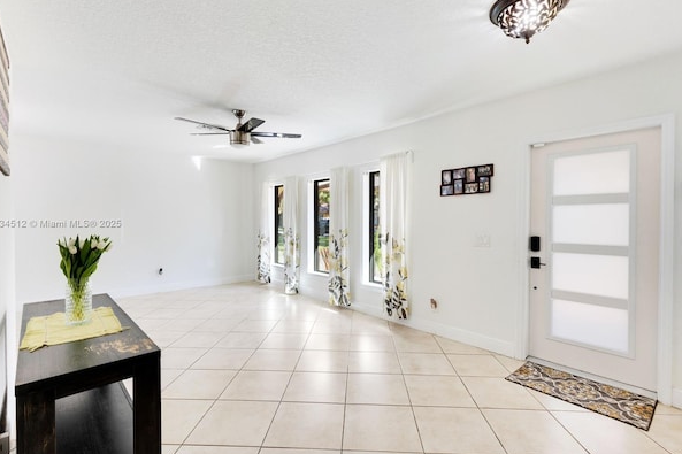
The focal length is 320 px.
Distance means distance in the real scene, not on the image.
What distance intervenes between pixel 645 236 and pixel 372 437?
2483 millimetres

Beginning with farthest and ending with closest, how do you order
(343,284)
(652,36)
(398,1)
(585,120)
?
1. (343,284)
2. (585,120)
3. (652,36)
4. (398,1)

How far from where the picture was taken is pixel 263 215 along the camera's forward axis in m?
6.55

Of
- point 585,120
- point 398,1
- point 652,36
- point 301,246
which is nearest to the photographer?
point 398,1

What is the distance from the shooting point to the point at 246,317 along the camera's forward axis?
440 cm

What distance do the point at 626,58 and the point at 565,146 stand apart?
0.72 metres

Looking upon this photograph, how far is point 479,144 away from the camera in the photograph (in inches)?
132

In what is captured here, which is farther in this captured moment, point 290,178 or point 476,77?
point 290,178

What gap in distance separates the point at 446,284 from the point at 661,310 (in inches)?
67.8

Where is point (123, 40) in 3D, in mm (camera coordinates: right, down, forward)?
(-1441, -1235, 2131)

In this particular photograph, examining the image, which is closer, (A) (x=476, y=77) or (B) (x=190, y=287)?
(A) (x=476, y=77)

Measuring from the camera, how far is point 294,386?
103 inches

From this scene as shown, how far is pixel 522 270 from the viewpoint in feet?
9.93

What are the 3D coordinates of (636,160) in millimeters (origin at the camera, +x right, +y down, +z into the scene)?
(2268, -513, 2473)

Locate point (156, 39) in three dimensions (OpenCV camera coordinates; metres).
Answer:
(-1.21, -1.24, 2.12)

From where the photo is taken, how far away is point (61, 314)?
6.37 ft

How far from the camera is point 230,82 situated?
9.14ft

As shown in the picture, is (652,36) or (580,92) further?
(580,92)

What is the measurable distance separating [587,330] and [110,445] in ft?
11.2

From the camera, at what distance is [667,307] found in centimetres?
230

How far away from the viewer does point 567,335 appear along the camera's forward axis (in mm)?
2846

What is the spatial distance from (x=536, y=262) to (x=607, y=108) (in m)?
1.38

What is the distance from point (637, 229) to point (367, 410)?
2.45 metres
